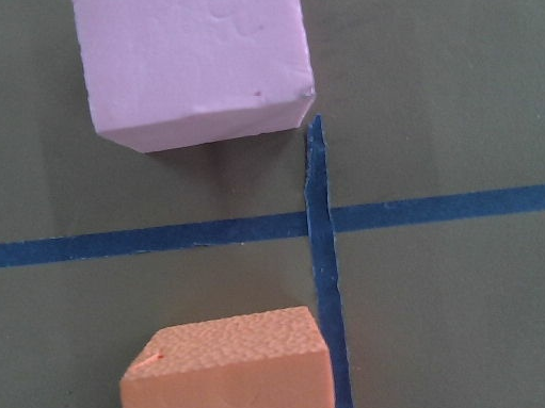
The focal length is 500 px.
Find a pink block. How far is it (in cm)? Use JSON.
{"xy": [192, 32], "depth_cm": 13.6}
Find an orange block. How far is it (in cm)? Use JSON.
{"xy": [240, 386], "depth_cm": 13.3}
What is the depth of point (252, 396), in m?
0.13
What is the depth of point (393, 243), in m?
0.19
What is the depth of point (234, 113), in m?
0.14
